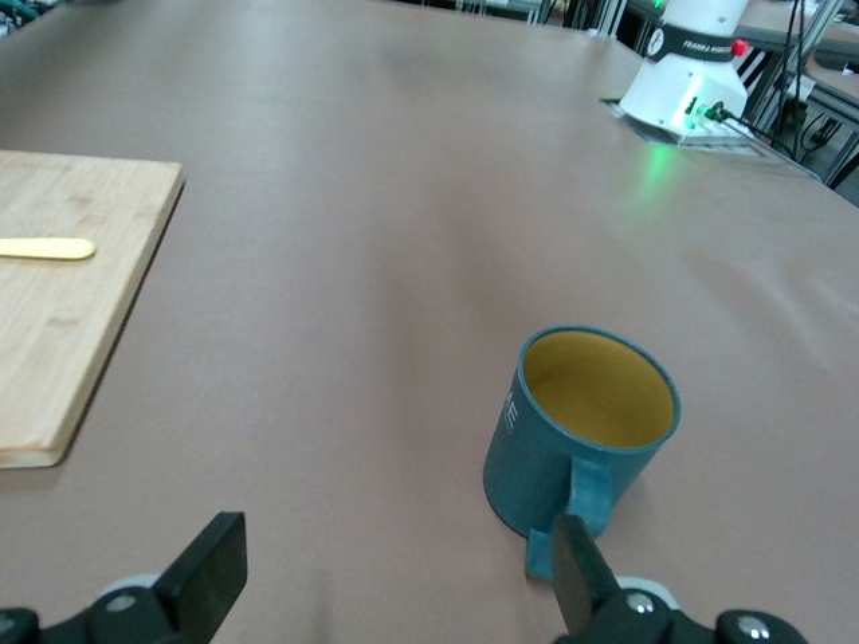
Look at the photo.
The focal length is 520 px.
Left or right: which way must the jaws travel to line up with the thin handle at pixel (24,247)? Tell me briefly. Left, as far as I can tell.
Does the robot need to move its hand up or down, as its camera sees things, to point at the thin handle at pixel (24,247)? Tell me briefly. Up from the camera's view.
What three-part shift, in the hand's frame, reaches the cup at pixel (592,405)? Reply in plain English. To get to the cup: 100 mm to the right, 7 mm up and 132 mm forward.
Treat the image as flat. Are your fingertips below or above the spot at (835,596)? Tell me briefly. In the image, the fingertips are above the spot at (835,596).
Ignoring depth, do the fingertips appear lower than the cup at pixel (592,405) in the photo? Yes.
